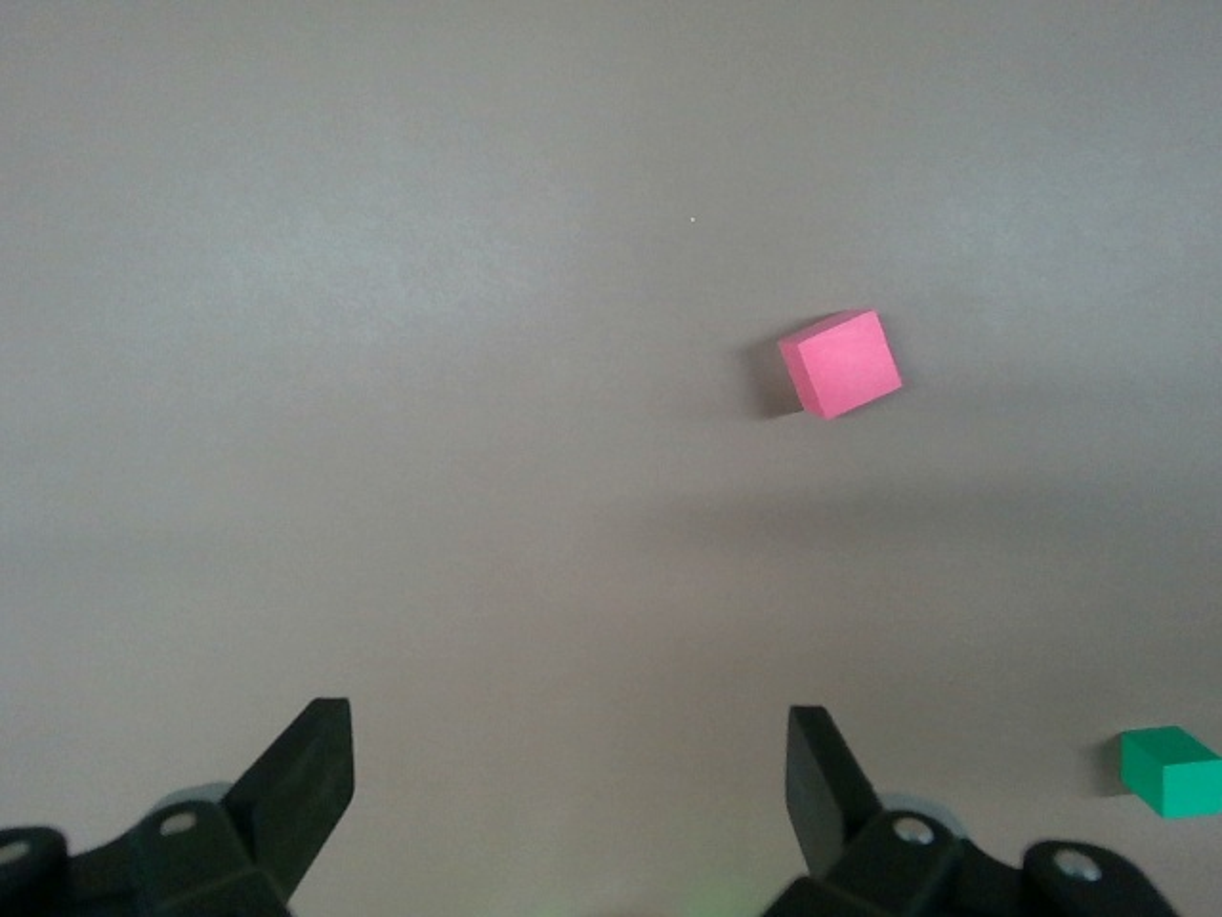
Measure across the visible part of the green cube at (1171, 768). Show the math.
Actual span ≈ 7.3 cm
Opposite edges: (1171, 726), (1171, 816)
Apparent span = 816 - 726 = 90 px
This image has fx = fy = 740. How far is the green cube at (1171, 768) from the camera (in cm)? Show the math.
Distance from the camera = focal length × actual span / apparent span = 740 × 7.3 / 90 = 60.0 cm
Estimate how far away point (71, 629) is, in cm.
61.6
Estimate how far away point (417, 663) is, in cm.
62.3
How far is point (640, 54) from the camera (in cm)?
53.2
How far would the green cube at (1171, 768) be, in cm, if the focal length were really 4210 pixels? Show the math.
Distance from the camera = focal length × actual span / apparent span = 4210 × 7.3 / 90 = 341.5 cm
